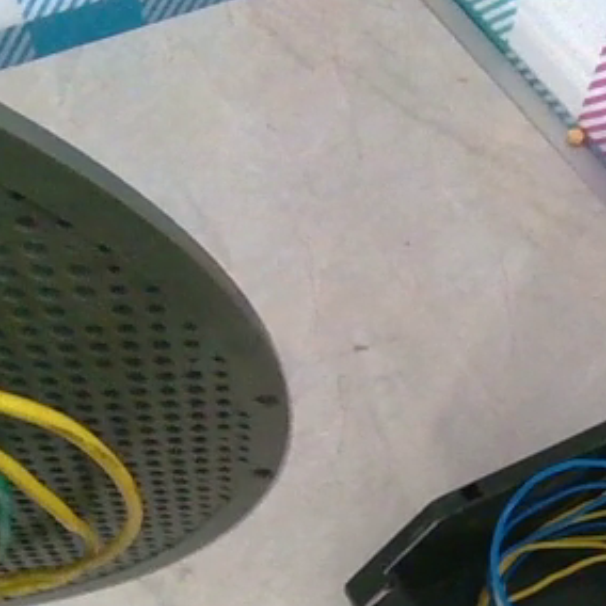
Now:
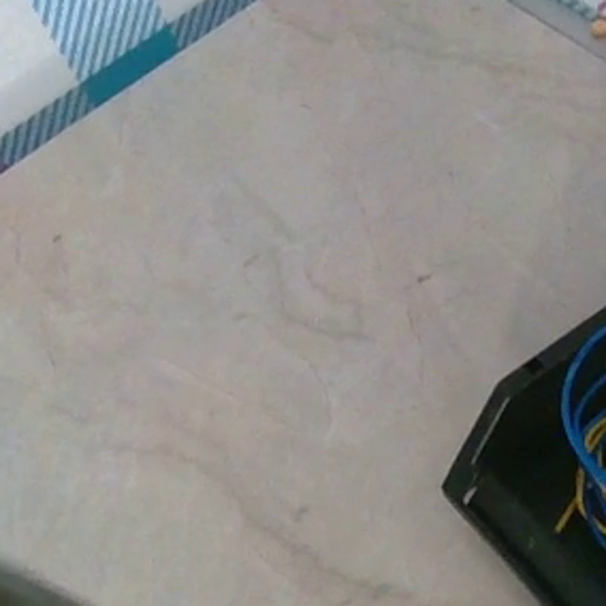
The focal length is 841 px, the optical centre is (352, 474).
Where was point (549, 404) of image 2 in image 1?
[471, 522]
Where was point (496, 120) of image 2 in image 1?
[461, 201]
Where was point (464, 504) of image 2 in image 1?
out of view
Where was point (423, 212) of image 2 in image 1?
[372, 277]
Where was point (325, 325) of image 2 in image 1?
hidden
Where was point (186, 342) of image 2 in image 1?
hidden
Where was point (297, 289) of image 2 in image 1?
hidden
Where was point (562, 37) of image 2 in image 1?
[540, 136]
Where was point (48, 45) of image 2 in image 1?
out of view
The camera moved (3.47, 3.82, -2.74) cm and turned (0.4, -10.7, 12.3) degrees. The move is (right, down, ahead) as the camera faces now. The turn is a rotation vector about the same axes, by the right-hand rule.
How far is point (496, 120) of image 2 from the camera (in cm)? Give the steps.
Same point in image 1: (461, 201)
Lens distortion: small
Corrected for the turn = (461, 201) rotated by (-0.4, 10.7, -12.3) degrees = (561, 163)
Shift in x = 561 − 496 = 65 px
Pixels from centre = 561 − 352 = 209 px
Depth = (focal length × move right − pixels from centre × move ahead) ÷ shift = (841 × 3.47 − 209 × (-2.74)) ÷ 65 = (2918.27 − (-572.66)) ÷ 65 = 3490.93 ÷ 65 = 53.7 cm
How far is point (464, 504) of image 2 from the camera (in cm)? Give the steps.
Same point in image 1: out of view, so can't triangulate
Estimated depth ≈ 38.7 cm
